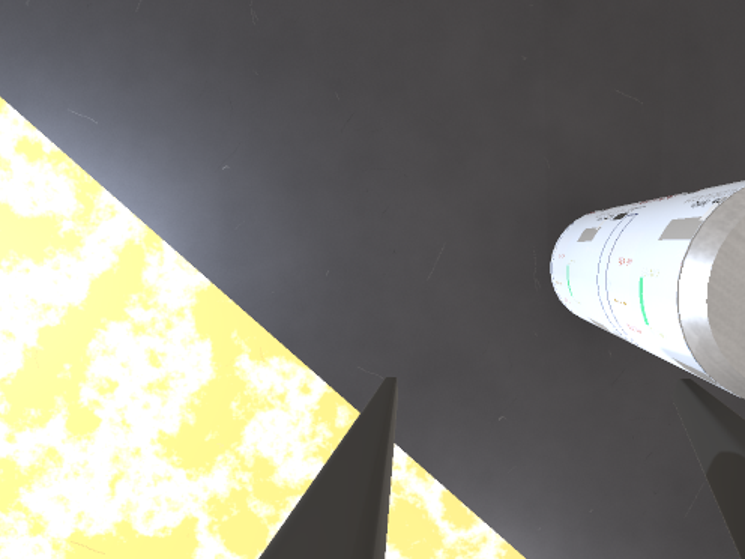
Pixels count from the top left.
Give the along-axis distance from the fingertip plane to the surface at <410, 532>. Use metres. I'd say 0.054 metres.
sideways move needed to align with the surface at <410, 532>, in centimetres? About 3.9 centimetres to the left.
